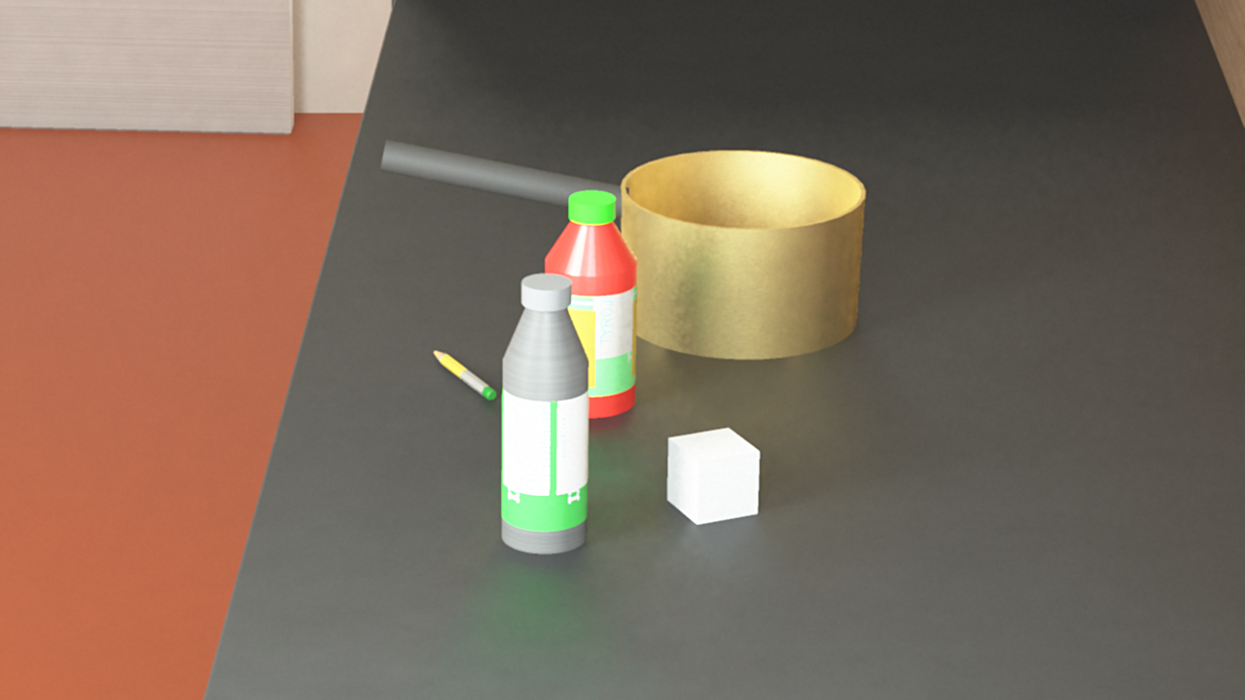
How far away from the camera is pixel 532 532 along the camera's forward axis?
2.448 metres

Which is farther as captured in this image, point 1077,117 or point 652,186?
point 1077,117

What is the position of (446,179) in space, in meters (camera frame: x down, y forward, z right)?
(-0.118, 2.793, -0.121)

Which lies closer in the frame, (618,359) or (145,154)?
(618,359)

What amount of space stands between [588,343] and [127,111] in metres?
2.741

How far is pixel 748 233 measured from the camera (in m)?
2.726

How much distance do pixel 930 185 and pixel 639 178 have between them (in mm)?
353

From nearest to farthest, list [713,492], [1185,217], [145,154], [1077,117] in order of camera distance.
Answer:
[713,492] < [1185,217] < [1077,117] < [145,154]

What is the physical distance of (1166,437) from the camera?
264.2 centimetres

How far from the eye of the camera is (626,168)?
10.301 ft

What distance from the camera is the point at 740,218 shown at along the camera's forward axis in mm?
2897

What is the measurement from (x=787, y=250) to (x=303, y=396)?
342 millimetres

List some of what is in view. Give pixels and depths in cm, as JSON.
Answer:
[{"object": "block", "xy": [713, 475], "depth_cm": 249.1}]

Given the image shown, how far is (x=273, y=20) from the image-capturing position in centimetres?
524.1

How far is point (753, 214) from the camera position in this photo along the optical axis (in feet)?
9.499

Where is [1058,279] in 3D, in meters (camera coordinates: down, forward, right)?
(-0.051, 2.921, 0.316)

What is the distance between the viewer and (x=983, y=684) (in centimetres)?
229.2
